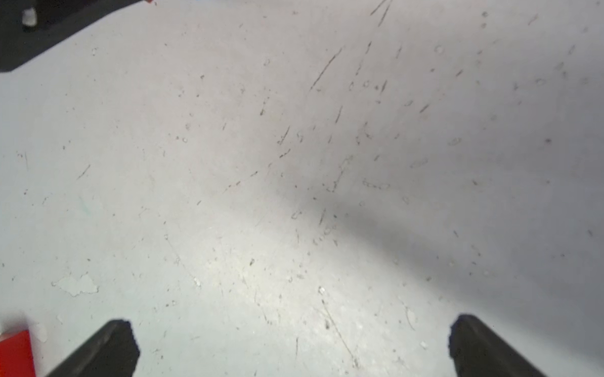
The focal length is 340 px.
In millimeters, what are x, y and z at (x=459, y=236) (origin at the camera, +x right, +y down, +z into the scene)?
(58, 16, 133)

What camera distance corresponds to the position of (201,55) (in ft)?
0.54

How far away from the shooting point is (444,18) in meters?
0.13

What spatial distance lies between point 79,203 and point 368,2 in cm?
19.3

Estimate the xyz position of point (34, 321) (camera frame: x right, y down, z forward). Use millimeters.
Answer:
(-174, 79, 225)

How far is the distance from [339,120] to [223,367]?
12.4 centimetres

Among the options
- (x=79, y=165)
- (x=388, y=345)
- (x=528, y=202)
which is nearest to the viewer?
(x=528, y=202)

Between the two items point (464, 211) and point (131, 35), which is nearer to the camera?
point (464, 211)

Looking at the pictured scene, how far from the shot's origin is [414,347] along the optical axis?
0.14 meters

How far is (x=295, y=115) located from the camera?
0.493 feet

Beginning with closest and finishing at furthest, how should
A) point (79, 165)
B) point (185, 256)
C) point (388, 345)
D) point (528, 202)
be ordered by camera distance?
point (528, 202), point (388, 345), point (185, 256), point (79, 165)

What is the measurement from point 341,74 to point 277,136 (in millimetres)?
38

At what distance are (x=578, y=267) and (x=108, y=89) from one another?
0.23m

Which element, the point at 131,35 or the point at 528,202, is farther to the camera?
the point at 131,35

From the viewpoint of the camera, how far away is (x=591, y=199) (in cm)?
11.8

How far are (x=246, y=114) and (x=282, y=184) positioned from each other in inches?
1.40

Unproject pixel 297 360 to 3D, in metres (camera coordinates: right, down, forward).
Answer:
(-0.003, 0.069, 0.161)

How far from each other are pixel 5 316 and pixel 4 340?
0.03 meters

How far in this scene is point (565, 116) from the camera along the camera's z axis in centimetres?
11.7

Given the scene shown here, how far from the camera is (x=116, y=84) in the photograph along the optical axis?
7.28 inches

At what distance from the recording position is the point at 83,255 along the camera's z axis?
0.671 ft

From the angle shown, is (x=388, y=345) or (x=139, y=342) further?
(x=139, y=342)

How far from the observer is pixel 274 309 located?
0.16 m
